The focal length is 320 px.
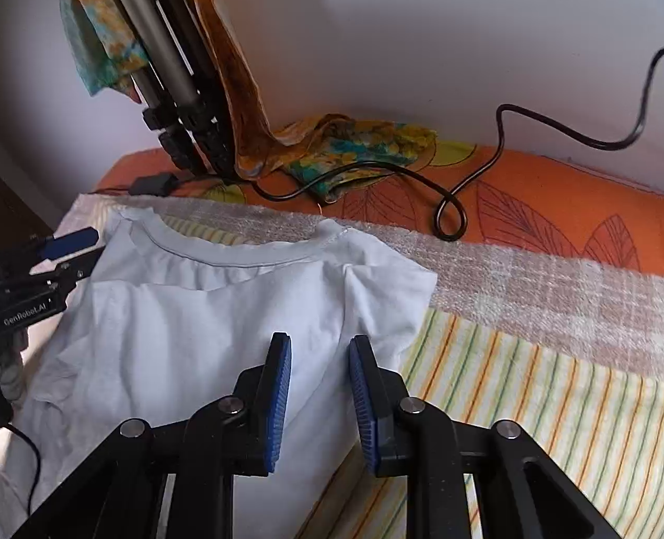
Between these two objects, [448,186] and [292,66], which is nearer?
[448,186]

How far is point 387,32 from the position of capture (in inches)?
5.87

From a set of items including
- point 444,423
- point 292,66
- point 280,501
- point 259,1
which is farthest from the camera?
point 292,66

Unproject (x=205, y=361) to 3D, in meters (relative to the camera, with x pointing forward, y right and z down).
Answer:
(0.133, -0.056, 0.042)

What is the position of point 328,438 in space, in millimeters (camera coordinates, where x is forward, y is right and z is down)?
(107, -1, 62)

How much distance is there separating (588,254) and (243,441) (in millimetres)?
162

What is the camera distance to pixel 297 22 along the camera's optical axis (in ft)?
0.53

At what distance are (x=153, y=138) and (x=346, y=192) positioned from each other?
0.975 ft

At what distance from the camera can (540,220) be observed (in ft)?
0.45

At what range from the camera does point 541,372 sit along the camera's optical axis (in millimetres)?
100

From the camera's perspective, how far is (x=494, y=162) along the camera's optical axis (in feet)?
0.54

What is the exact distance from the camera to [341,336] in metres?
0.13

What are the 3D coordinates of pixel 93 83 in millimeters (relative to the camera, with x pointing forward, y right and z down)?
(167, -183, -145)

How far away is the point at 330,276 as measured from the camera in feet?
0.46

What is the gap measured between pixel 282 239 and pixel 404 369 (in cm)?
9.5

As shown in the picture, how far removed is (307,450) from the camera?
0.346 feet

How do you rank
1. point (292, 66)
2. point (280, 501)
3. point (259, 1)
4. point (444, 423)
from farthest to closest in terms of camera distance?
1. point (292, 66)
2. point (259, 1)
3. point (280, 501)
4. point (444, 423)

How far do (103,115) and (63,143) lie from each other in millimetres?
287

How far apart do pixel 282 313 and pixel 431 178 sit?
0.11 meters

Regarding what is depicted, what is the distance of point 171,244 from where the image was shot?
19.1cm

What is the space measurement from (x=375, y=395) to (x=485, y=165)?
0.15 metres

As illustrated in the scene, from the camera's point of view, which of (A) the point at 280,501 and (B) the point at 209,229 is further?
(B) the point at 209,229
